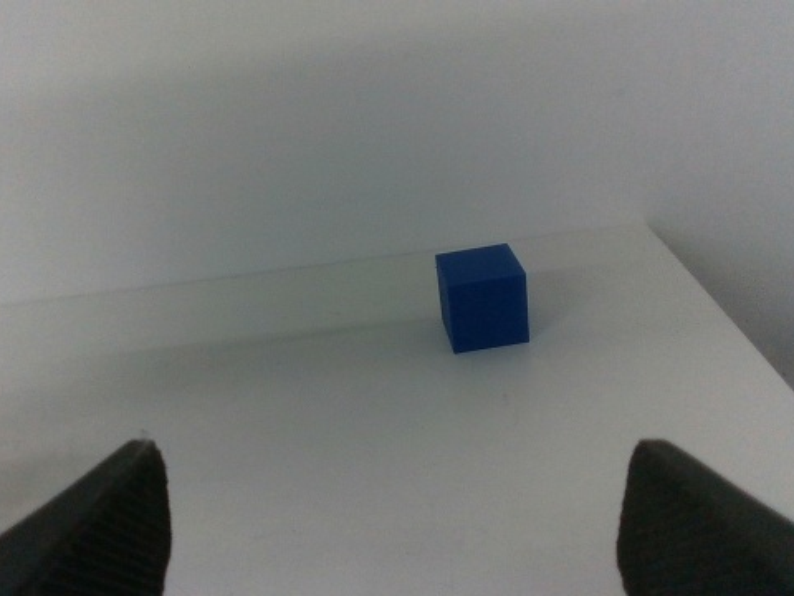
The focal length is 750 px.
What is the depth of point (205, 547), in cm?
36.8
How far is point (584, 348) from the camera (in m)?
0.486
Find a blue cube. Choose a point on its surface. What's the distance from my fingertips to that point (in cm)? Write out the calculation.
Where the fingertips would meet: at (397, 496), depth ≈ 11.9 cm
Blue cube: at (478, 272), depth ≈ 47.2 cm
Forward = object depth - fingertip depth = 47.2 - 11.9 = 35.3 cm
Right of the fingertips ≈ 7.1 cm
Down from the fingertips ≈ -4.7 cm
Distance = sqrt(forward^2 + right^2 + down^2) = sqrt(35.3^2 + 7.1^2 + (-4.7)^2) = 36.3 cm
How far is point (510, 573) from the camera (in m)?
0.335
